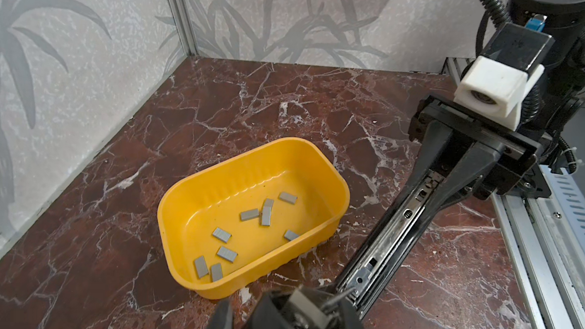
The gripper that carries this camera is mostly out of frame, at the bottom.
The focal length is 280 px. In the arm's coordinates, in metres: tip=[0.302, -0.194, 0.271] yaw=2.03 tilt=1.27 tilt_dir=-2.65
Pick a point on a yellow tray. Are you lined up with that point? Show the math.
Yellow tray: pixel (201, 205)
Spot straight below the gripper: (285, 319)
Gap right in the picture: about -0.156 m
Gap up in the picture: about 0.235 m
Picture right, in the arm's axes = (cos(yaw), sin(yaw)) = (cos(2.03), sin(2.03)) = (-0.443, 0.896)
Picture up, in the arm's axes = (-sin(yaw), cos(yaw)) = (-0.896, -0.443)
Move = gap right * picture right + gap up * picture up = -0.156 * (-0.443, 0.896) + 0.235 * (-0.896, -0.443) = (-0.141, -0.244) m
Target = tip + move = (0.302, -0.194) + (-0.141, -0.244) = (0.161, -0.438) m
Length of the move = sqrt((-0.141)^2 + (-0.244)^2) = 0.282 m
Lined up (within 0.02 m)? 0.282 >= 0.02, so no
